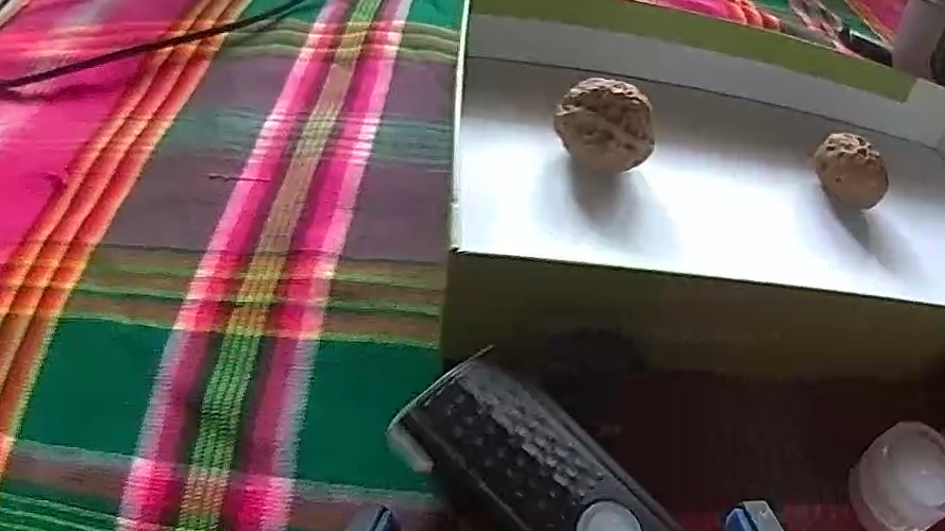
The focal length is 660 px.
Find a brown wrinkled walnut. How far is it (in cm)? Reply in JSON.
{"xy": [606, 126], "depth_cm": 18.9}
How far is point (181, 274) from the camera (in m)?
0.154
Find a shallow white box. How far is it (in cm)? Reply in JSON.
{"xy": [671, 227], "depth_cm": 19.9}
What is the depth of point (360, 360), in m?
0.151
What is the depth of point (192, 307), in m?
0.149
